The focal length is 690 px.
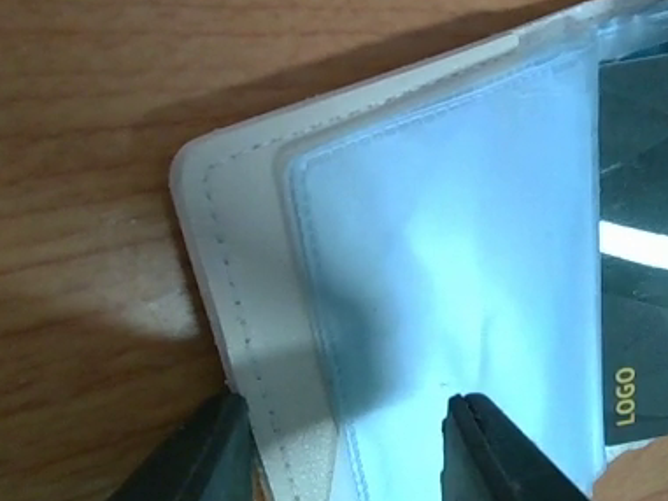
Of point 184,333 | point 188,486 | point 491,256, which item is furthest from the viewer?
point 491,256

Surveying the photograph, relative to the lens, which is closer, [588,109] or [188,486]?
[188,486]

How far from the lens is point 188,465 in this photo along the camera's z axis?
0.242 feet

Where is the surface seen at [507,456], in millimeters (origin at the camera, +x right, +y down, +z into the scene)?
(18, 22, 75)

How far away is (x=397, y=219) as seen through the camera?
102mm

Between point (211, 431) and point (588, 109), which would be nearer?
point (211, 431)

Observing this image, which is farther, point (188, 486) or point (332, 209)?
point (332, 209)

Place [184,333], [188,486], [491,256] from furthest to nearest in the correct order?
[491,256] → [184,333] → [188,486]

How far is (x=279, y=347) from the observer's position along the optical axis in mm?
98

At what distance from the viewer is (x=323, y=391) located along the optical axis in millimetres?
104

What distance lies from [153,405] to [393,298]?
0.124 ft

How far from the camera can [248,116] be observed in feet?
0.286

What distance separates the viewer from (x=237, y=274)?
0.091 metres

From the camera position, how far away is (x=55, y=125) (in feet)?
0.244

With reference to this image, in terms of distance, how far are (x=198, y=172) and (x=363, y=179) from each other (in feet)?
0.080

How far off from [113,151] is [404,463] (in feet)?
0.234

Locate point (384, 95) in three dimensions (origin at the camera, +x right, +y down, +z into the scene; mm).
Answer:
(7, -22, 96)

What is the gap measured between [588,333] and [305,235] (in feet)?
0.236

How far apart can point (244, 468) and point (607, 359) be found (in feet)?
0.268

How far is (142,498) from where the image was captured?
0.067 m

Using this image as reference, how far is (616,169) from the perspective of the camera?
123mm

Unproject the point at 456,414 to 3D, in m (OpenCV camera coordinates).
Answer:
(0.016, 0.021, 0.091)

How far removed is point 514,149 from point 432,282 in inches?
1.02
